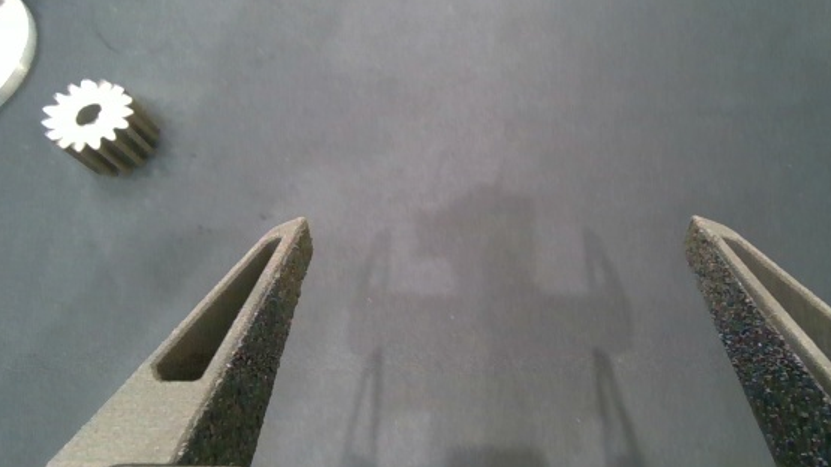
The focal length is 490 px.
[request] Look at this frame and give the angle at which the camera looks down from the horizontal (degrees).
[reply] about 66 deg
